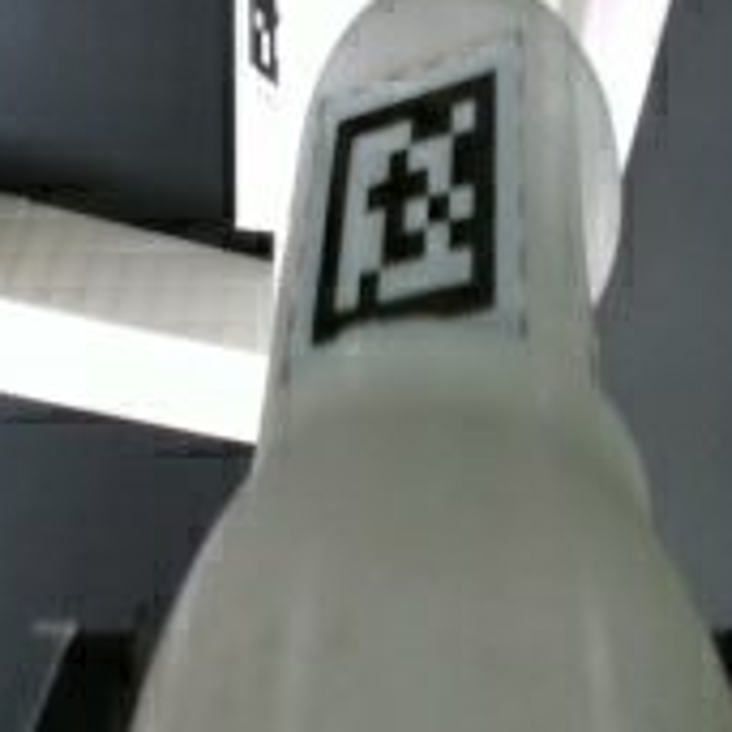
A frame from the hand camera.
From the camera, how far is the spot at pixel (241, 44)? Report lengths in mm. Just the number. 192
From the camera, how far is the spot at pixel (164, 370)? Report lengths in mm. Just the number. 203
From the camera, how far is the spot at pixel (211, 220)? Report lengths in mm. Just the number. 221
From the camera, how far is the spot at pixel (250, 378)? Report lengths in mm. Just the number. 206
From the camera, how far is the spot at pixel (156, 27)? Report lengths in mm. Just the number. 197
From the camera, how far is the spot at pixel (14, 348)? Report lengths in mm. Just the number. 197
